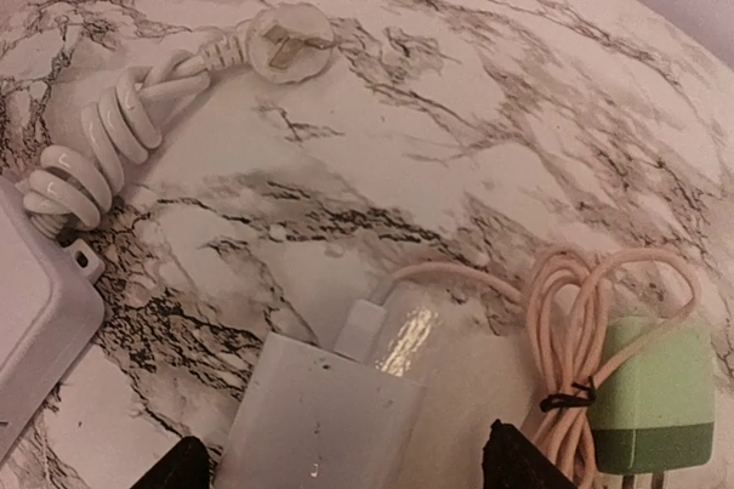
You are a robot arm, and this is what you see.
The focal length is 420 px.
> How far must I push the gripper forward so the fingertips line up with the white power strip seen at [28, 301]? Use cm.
2 cm
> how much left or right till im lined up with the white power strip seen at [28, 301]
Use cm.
9 cm left
